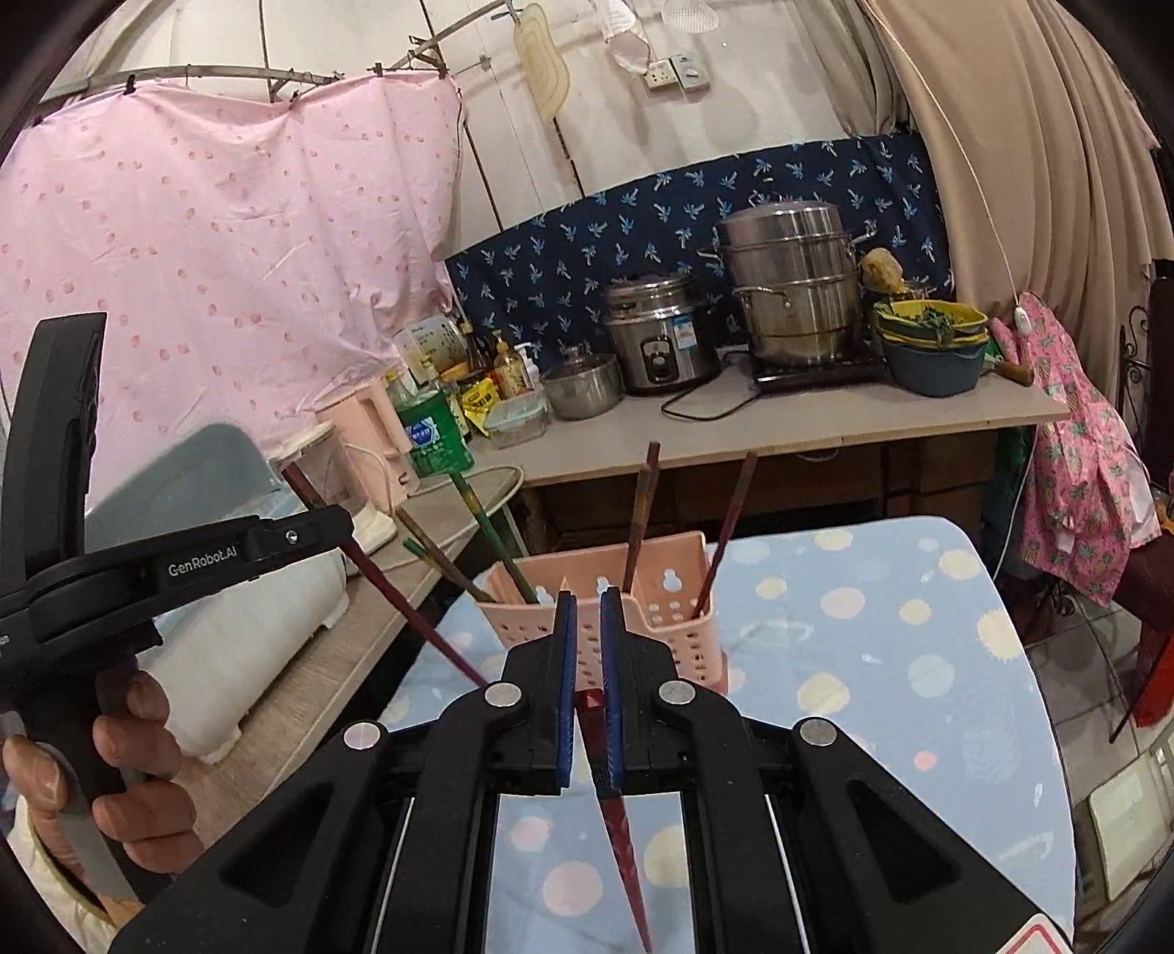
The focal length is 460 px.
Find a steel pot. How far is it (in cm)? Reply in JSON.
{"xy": [585, 385], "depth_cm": 99.6}
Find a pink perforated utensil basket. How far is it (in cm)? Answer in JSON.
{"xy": [670, 568], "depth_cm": 37.0}
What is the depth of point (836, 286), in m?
0.702
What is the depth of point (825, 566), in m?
0.455
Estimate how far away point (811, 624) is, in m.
0.397
